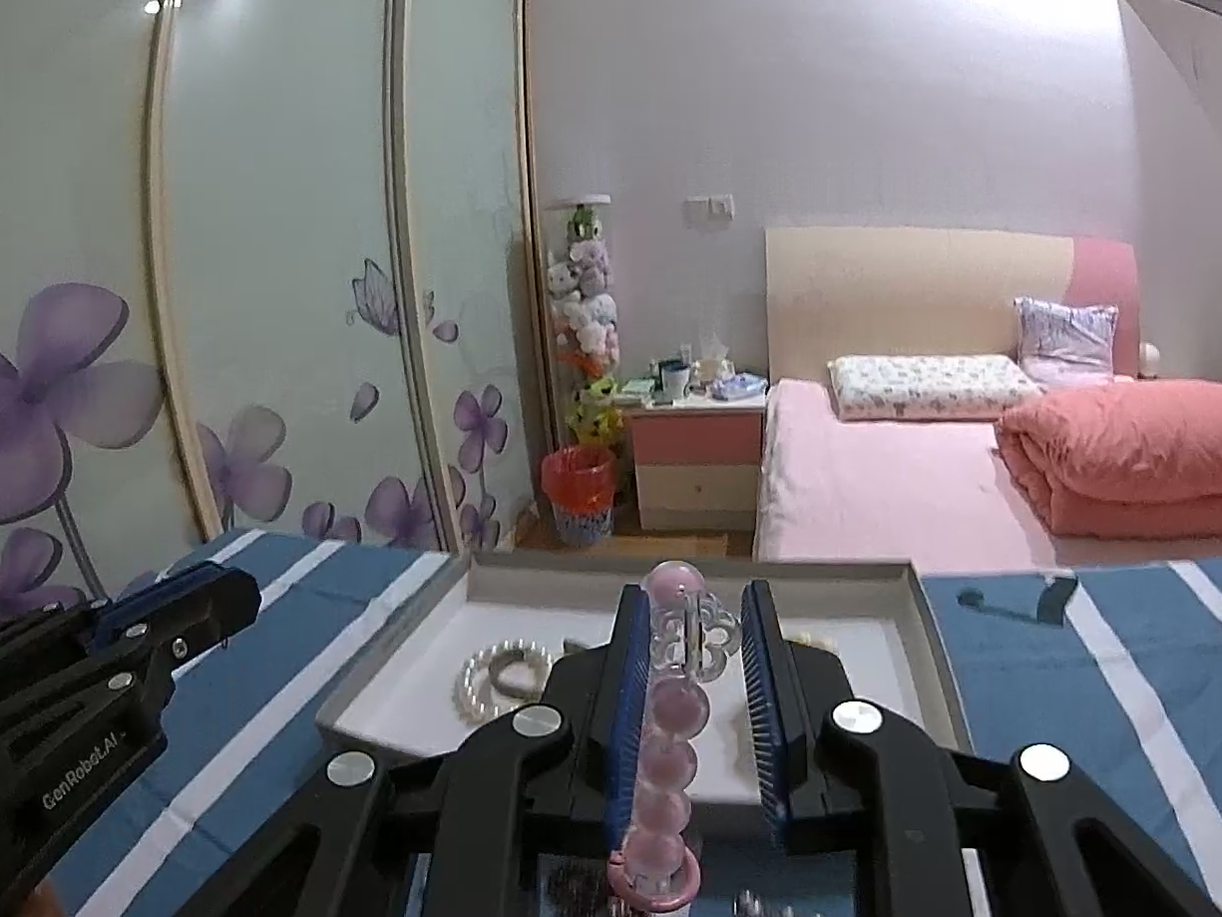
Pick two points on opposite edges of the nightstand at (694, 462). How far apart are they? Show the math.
True span ≈ 47.1 cm
Edges: (694, 396), (696, 530)
Span in the image = √((696 − 694)² + (530 − 396)²) = 134 px
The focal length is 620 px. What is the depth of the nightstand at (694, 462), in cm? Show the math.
Distance from the camera = focal length × true span ÷ span in the image = 620 × 47.1 ÷ 134 = 217.9 cm
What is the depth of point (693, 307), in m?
2.28
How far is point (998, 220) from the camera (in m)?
2.00
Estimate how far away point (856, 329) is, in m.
2.13
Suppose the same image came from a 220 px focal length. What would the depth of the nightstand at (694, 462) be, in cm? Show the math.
Distance from the camera = focal length × true span ÷ span in the image = 220 × 47.1 ÷ 134 = 77.3 cm
